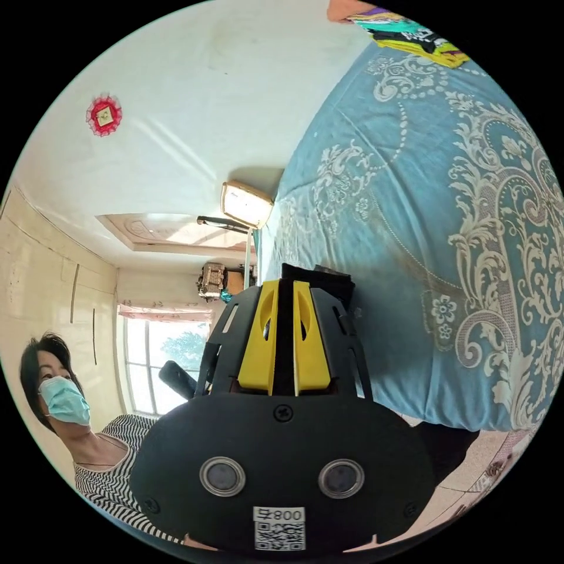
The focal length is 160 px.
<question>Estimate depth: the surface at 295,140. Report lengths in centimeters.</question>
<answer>I'd say 71.6 centimeters.</answer>
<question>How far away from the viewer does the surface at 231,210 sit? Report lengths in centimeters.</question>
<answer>About 130.2 centimeters.</answer>
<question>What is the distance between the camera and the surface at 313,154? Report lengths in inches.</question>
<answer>About 23.1 inches from the camera.</answer>
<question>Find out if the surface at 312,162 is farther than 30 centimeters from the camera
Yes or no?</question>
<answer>Yes</answer>
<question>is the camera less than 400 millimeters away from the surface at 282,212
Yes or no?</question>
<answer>No</answer>
